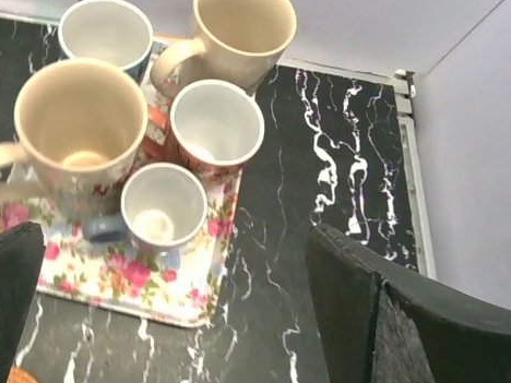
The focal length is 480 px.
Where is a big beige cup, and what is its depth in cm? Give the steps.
Position in the image: (244, 22)
Edge pixels: (192, 24), (269, 68)
Size in the image = sqrt((269 - 192)^2 + (68 - 24)^2) = 89 px
Physical size ≈ 7.5 cm
Distance = focal length * physical size / size in the image = 480 * 7.5 / 89 = 40.4 cm
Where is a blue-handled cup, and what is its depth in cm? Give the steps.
Position in the image: (106, 27)
Edge pixels: (61, 16), (151, 47)
Size in the image = sqrt((151 - 61)^2 + (47 - 16)^2) = 95 px
Physical size ≈ 8.1 cm
Distance = focal length * physical size / size in the image = 480 * 8.1 / 95 = 40.9 cm
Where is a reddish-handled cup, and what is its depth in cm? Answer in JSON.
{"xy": [212, 126], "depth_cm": 43.7}
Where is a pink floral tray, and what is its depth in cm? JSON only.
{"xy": [108, 276], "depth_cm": 43.0}
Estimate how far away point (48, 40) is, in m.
0.521
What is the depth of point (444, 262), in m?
0.519
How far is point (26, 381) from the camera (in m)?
0.382
